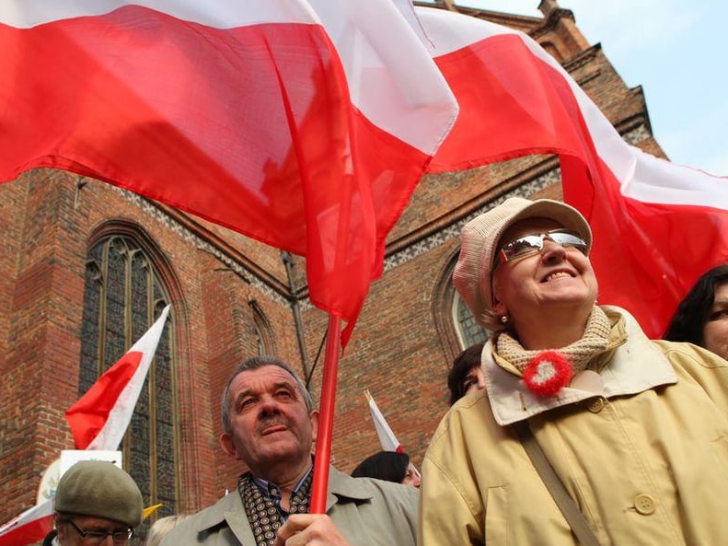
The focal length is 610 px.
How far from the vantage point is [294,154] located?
244cm

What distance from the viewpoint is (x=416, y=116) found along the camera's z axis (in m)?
2.42

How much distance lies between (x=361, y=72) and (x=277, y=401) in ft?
4.50

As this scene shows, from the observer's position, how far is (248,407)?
6.53ft

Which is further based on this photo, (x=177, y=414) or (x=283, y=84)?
(x=177, y=414)

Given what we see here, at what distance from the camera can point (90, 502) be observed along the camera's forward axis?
226 centimetres

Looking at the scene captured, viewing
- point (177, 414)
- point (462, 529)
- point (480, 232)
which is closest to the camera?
point (462, 529)

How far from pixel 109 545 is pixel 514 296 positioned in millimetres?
1813

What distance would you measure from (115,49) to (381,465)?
2.38m

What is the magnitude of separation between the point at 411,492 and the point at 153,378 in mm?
8017

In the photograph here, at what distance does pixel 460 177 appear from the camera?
12.7 m

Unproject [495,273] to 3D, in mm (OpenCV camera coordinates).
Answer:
(348, 2, 1630)

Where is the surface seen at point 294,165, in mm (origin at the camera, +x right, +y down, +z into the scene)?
(-281, -432, 2435)

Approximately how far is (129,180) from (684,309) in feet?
7.34

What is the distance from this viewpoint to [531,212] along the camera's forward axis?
1.64 meters

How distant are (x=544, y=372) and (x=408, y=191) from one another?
1167mm

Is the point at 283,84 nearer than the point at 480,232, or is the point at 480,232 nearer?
the point at 480,232

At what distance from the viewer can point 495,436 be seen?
1372 millimetres

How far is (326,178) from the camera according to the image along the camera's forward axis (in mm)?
2147

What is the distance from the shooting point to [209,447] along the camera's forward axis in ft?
30.4

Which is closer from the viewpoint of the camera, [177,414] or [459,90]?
[459,90]

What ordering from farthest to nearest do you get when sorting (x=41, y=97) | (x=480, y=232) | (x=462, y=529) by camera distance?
(x=41, y=97)
(x=480, y=232)
(x=462, y=529)

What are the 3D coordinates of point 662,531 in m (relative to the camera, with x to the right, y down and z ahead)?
(0.53, 0.46, 1.10)
